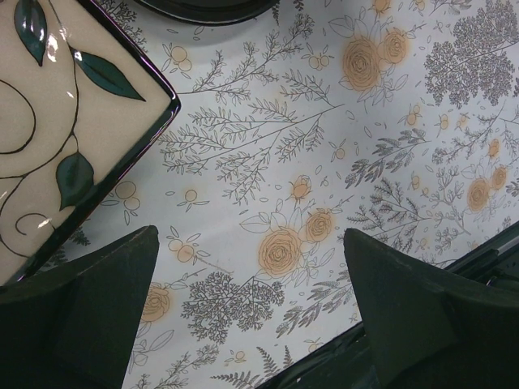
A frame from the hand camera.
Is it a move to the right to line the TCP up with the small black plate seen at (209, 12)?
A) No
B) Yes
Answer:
A)
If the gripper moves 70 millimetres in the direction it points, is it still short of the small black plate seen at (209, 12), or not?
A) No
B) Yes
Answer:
B)
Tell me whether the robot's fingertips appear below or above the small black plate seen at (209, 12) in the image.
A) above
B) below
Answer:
B)
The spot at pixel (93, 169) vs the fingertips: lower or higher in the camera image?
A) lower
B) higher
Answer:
B)
